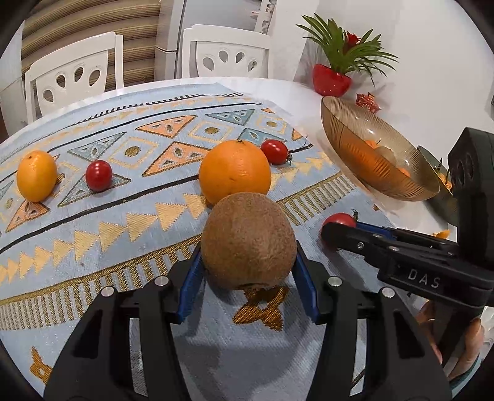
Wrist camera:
Suppose the image is rotated 180 degrees. Which of the kiwi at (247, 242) or the red potted plant would end up nearer the top edge? -> the kiwi
If I drag the kiwi straight away from the red potted plant, which way does it move in the image, right or left? -> left
Told to pick the object farther left in the photo, which should the robot choose: the red potted plant or the kiwi? -> the kiwi
Assuming they are the same real size, which would fill more of this camera's frame, the kiwi or the red potted plant? -> the kiwi
